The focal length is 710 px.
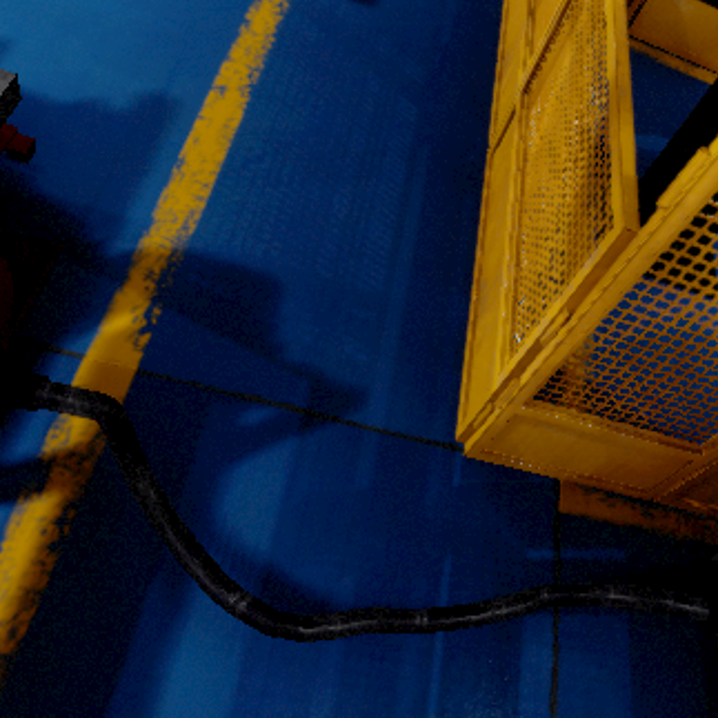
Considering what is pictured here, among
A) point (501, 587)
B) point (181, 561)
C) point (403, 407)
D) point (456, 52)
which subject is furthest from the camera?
point (456, 52)

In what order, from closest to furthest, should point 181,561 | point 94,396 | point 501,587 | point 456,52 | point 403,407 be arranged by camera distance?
point 94,396, point 181,561, point 501,587, point 403,407, point 456,52

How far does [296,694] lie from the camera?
2.58m

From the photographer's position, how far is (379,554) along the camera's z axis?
2891 mm

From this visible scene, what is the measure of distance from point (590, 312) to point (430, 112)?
2.57 metres

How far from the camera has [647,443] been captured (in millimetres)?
2829

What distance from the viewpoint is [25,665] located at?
2489mm

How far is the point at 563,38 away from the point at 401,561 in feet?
8.37

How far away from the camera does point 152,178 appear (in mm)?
3624

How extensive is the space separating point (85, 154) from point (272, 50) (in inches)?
52.7

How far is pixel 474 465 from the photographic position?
3.19 metres

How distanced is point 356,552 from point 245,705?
0.66 metres

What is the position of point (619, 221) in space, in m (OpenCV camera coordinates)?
(0.78, -0.41, 2.02)

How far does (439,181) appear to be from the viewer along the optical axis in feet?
13.4

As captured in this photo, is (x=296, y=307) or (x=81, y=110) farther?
(x=81, y=110)

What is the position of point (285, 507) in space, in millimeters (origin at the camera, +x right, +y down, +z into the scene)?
(-267, 593, 2918)

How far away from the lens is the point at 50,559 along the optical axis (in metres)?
2.67

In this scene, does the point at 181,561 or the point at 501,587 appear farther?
the point at 501,587

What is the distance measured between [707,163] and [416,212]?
233 cm

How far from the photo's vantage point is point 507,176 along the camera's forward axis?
3.71 meters

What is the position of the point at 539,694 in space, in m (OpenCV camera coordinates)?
(0.72, 1.33, 2.72)

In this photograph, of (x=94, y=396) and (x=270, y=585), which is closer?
(x=94, y=396)

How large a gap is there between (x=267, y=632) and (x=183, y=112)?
2648 mm
